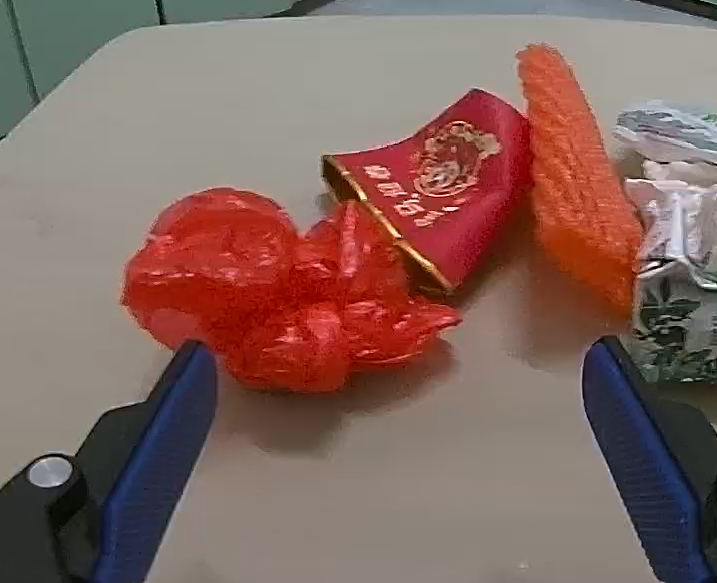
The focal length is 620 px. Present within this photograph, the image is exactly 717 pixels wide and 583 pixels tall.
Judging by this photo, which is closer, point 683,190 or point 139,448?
point 139,448

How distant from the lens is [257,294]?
17.6 cm

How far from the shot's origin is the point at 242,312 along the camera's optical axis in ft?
0.584

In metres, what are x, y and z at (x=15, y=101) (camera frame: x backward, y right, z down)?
(-1.284, -0.849, -0.423)

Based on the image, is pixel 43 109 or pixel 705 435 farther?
pixel 43 109

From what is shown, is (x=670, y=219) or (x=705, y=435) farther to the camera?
(x=670, y=219)

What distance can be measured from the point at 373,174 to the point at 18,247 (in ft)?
0.578

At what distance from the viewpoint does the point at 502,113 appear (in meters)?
0.237

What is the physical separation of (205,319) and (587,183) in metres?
0.130

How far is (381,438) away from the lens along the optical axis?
0.190 metres

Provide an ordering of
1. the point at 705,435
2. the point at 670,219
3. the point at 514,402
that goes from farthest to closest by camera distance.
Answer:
1. the point at 514,402
2. the point at 670,219
3. the point at 705,435

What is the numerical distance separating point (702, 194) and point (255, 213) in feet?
0.529

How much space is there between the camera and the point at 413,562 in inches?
6.27

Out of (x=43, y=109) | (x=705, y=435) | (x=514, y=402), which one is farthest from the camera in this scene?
(x=43, y=109)

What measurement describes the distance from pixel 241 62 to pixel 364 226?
254 millimetres

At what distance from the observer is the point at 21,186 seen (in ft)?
1.007

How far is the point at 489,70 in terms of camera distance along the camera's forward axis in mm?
367

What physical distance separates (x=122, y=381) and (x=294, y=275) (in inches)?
3.10

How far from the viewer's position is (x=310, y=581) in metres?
0.157

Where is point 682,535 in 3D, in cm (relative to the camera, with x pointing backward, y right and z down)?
(-6.8, 4.1, 3.4)

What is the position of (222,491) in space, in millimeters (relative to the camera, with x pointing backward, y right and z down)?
(-179, -42, 62)

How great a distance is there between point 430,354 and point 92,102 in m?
0.300

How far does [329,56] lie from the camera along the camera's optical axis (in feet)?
1.311
